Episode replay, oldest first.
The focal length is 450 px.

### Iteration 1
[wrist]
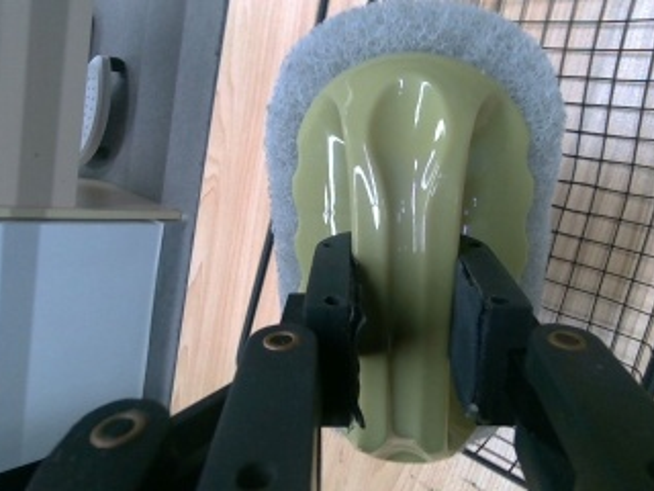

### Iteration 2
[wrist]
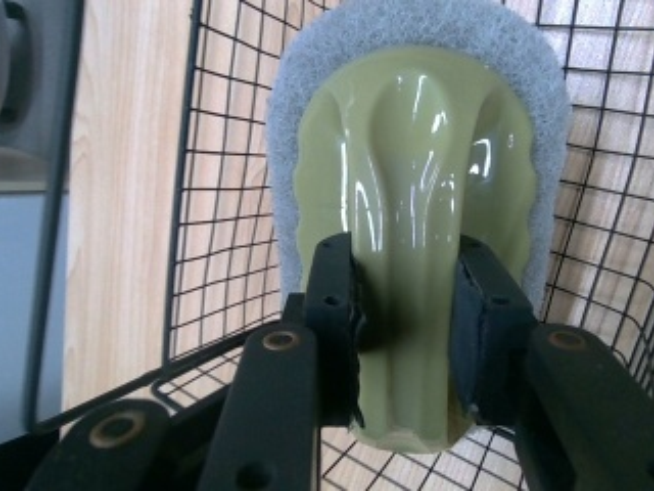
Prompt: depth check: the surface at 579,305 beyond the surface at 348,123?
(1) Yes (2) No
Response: (1)

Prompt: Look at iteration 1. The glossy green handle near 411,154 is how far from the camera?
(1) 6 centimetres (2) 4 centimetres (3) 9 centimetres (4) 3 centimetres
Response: (3)

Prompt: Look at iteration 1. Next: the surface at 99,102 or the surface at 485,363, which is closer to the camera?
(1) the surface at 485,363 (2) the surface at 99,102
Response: (1)

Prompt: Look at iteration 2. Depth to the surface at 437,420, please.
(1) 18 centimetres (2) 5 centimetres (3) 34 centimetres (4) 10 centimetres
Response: (4)

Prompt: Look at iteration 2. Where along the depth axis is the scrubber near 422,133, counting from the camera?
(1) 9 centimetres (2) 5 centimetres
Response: (1)

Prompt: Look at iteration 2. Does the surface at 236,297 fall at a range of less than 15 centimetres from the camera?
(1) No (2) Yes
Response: (1)

